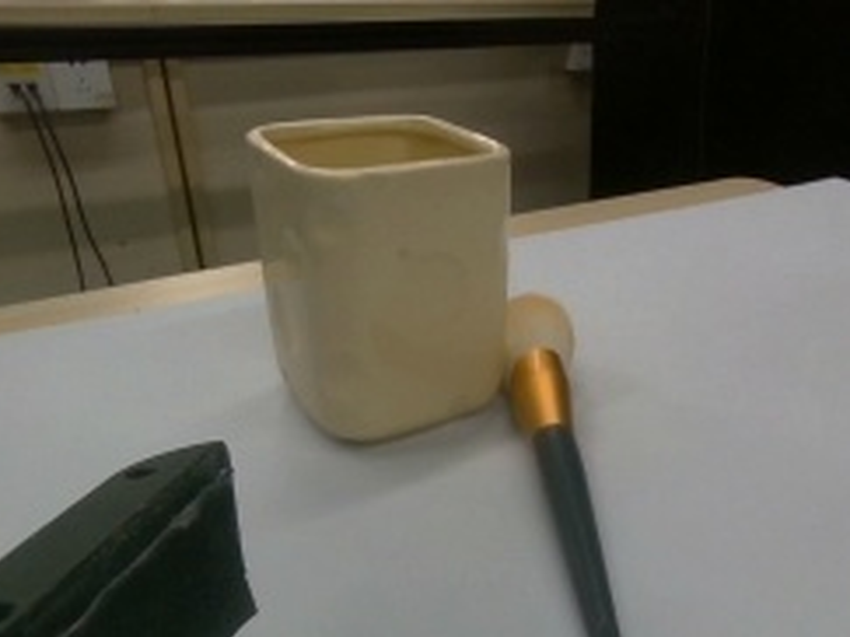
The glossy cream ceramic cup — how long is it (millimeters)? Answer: 133 mm
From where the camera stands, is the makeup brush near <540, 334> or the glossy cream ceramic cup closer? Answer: the glossy cream ceramic cup
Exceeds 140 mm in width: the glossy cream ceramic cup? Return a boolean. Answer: false
